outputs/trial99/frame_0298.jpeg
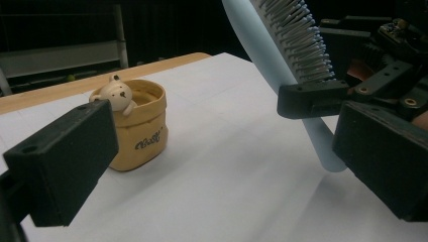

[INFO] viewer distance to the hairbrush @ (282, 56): 14 cm
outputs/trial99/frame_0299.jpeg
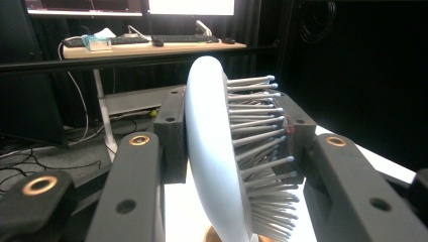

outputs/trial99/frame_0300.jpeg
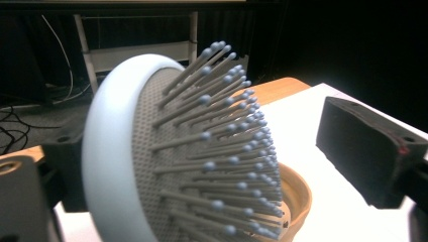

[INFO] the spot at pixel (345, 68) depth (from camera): 120 cm
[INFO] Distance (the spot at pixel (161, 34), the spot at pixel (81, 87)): 75 cm
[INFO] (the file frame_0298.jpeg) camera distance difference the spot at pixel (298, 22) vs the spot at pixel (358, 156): 6 cm
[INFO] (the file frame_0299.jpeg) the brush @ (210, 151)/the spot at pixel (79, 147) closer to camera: the brush @ (210, 151)
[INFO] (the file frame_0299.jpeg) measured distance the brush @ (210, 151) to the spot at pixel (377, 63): 131 cm
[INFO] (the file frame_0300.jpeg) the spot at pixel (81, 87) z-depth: 167 cm
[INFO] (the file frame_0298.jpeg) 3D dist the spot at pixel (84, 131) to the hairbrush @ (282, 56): 12 cm
